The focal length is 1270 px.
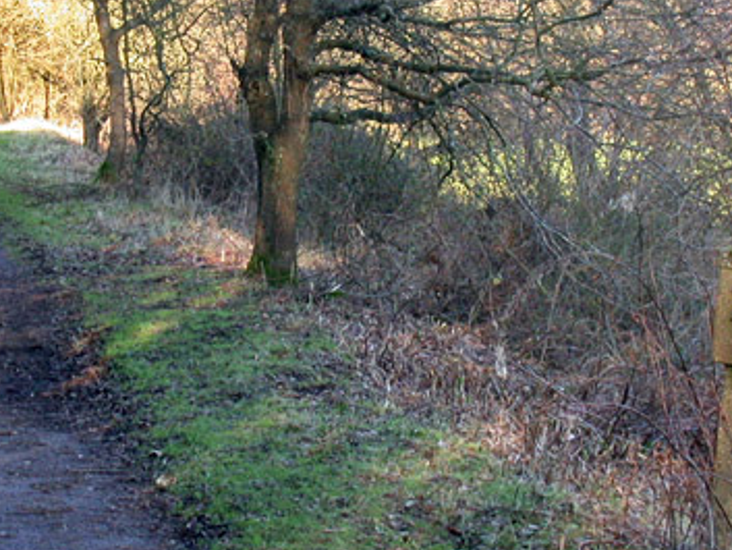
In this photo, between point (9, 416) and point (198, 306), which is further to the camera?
point (198, 306)

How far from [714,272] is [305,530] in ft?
20.3

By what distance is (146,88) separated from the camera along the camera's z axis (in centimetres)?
2511

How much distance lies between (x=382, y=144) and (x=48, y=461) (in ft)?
31.2

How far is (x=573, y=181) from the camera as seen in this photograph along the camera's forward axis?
1452 cm

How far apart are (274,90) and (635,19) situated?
18.1 feet

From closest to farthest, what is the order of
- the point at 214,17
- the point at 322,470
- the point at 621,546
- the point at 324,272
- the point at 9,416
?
1. the point at 621,546
2. the point at 322,470
3. the point at 9,416
4. the point at 324,272
5. the point at 214,17

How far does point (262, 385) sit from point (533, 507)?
3.52 m

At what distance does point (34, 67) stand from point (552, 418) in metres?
30.9

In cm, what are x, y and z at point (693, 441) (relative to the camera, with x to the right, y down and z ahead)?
(192, 97, 748)

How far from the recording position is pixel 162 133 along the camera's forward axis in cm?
2227

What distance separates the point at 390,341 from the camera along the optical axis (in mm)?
11573

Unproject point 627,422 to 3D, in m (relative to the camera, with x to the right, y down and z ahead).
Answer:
(2.04, 1.15, 9.99)

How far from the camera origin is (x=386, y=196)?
18.0 m

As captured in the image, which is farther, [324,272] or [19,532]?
[324,272]

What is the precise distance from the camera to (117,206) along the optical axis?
20574mm

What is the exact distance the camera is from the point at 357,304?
1387cm

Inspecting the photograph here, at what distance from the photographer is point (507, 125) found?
12896 millimetres

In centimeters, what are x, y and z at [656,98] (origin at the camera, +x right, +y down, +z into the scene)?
(238, -145, 1055)

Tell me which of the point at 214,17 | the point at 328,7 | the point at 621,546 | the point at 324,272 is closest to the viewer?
the point at 621,546

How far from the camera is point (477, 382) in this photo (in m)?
10.8

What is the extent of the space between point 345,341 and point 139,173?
38.7 ft

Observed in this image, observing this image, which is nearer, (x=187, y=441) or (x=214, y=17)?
(x=187, y=441)
